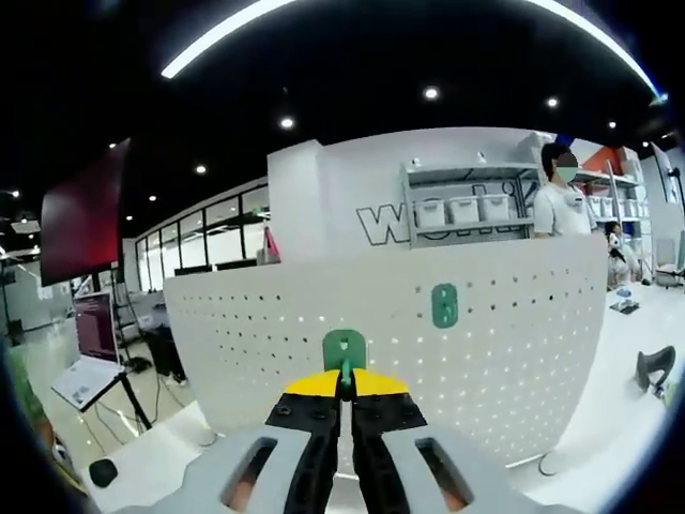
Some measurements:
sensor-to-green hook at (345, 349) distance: 12.4 cm.
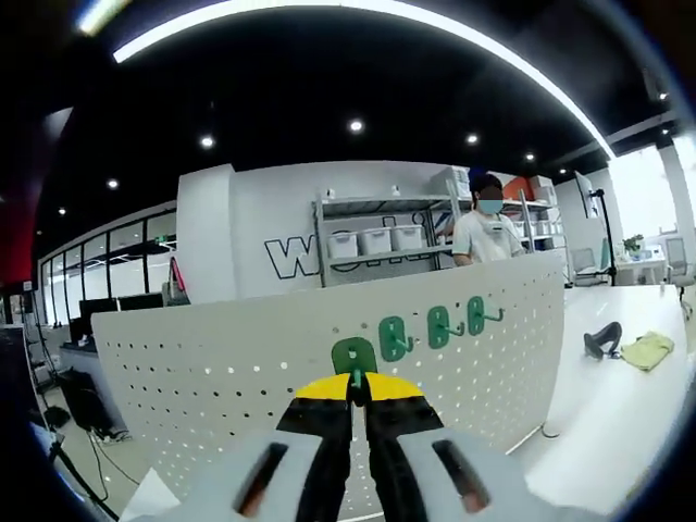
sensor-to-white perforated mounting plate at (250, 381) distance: 17.8 cm.
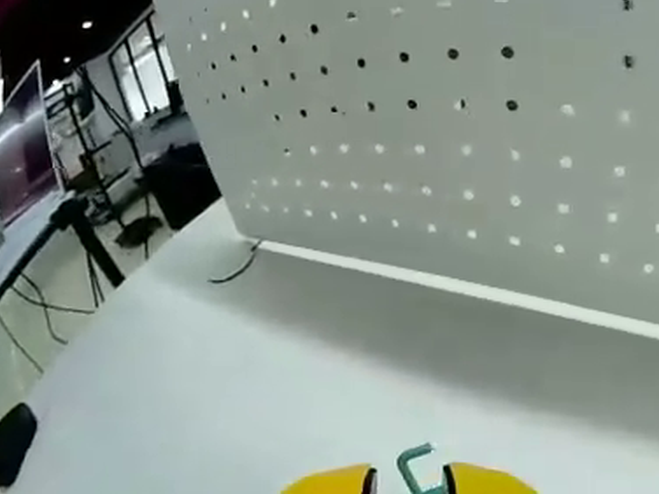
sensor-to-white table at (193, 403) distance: 22.8 cm.
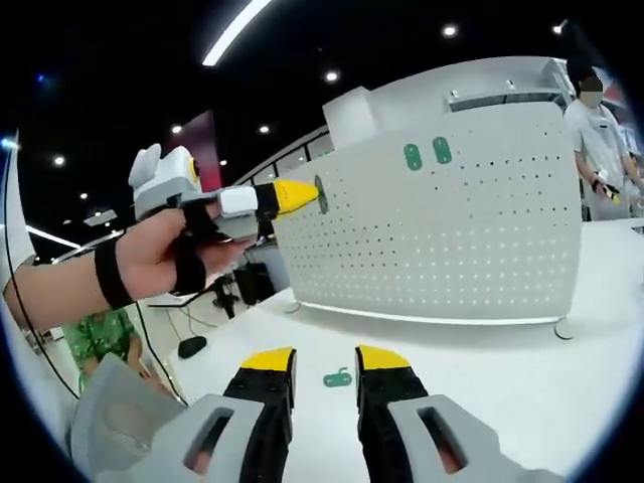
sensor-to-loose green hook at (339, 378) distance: 28.3 cm.
